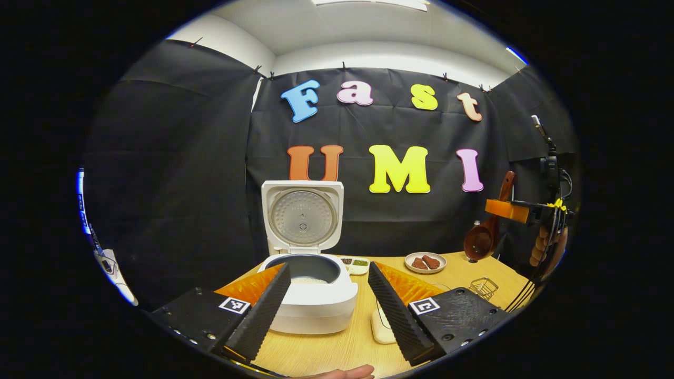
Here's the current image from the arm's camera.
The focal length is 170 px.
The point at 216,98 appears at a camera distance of 612 millimetres.
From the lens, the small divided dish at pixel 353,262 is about 682 millimetres away.
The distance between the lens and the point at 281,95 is 915 millimetres.
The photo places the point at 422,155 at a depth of 841 millimetres.
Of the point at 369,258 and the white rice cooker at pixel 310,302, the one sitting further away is the point at 369,258.
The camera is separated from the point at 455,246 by 789 millimetres.
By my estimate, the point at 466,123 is 756 millimetres from the camera.
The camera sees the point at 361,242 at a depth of 865 millimetres.
